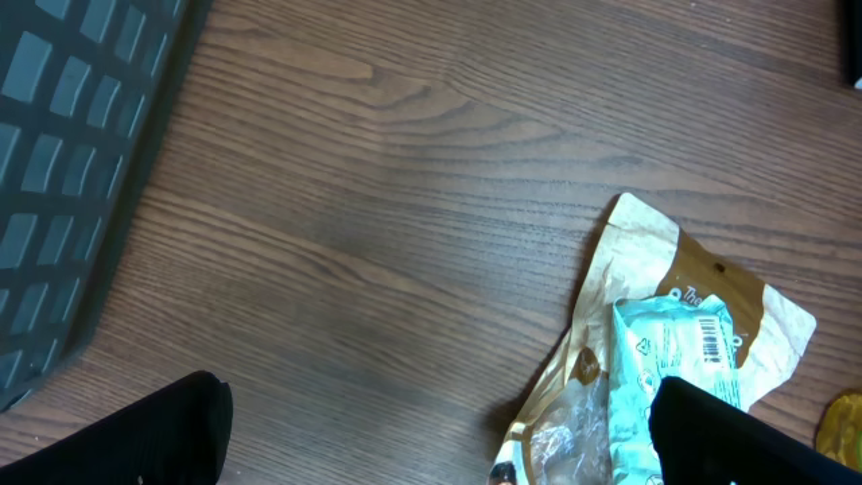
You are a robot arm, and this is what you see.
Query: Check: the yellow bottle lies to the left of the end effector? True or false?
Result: False
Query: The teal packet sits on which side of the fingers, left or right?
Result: right
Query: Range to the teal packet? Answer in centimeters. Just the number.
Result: 23.7
